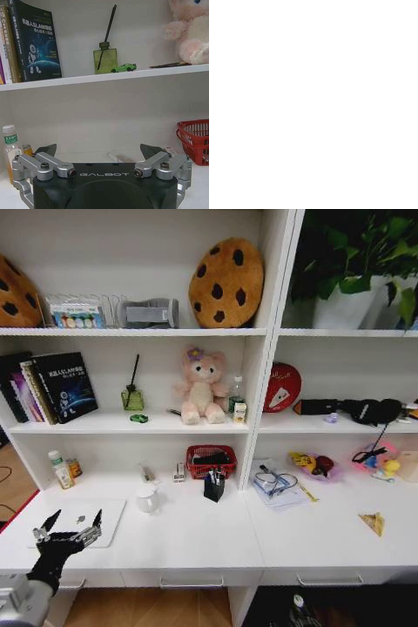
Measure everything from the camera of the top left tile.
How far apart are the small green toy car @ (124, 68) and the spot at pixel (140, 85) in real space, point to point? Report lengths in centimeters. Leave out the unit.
22.1
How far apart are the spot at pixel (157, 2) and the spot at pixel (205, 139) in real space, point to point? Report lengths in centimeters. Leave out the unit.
51.0
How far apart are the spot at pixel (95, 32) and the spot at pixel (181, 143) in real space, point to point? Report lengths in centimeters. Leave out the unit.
57.0
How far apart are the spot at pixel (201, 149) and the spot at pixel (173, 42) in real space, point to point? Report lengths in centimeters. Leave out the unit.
39.7
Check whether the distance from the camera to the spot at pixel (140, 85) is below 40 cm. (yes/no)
no
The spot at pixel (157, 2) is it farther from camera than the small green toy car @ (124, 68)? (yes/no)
yes
